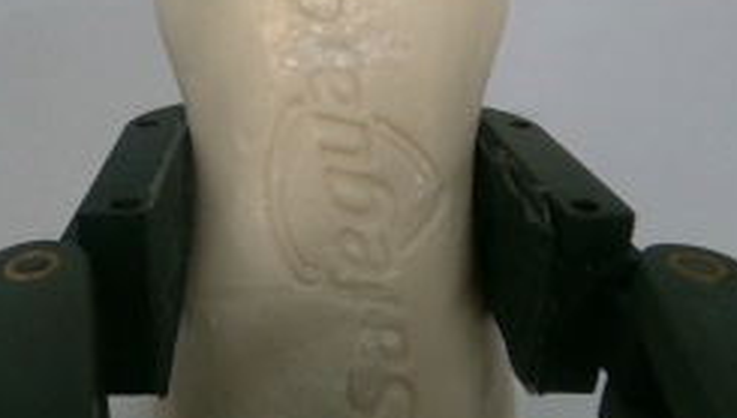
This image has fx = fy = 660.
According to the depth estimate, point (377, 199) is 8.9 centimetres from the camera.
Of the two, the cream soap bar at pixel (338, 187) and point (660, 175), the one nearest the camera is the cream soap bar at pixel (338, 187).
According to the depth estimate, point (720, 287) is 7.6 centimetres from the camera.
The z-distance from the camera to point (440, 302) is 9.1 centimetres.
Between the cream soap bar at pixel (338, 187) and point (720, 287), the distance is 4.5 centimetres.
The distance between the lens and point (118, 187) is 7.8 centimetres.
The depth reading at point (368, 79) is 8.7 centimetres.
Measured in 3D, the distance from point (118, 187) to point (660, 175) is 13.8 centimetres.
